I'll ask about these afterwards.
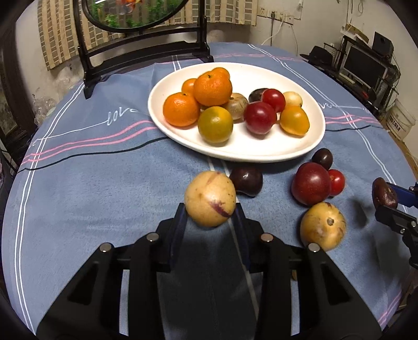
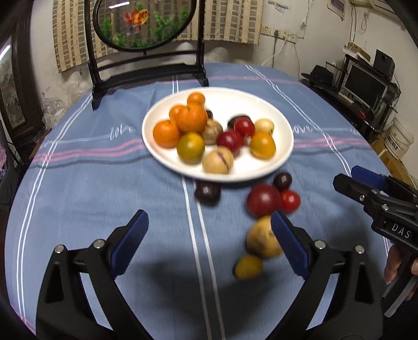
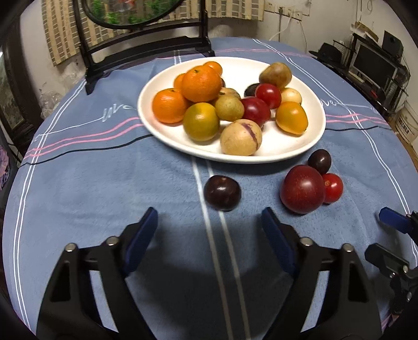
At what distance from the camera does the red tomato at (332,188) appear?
About 0.114 meters.
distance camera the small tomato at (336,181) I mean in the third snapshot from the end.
About 0.127 meters.
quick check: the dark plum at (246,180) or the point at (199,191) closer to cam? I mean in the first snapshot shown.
The point at (199,191).
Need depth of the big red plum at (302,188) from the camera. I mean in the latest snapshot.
About 0.108 meters.
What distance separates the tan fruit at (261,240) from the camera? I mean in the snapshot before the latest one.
About 0.136 meters.
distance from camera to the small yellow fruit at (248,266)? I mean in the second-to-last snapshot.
About 0.124 meters.
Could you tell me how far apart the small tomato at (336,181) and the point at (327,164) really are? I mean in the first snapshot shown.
About 0.024 meters.
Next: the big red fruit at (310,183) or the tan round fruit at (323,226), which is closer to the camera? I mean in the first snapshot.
The tan round fruit.
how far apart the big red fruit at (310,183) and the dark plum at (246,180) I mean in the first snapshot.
About 0.059 meters.
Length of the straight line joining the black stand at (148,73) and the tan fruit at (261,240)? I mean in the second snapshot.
About 0.508 meters.
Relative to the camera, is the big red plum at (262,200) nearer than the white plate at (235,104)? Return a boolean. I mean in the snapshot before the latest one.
True
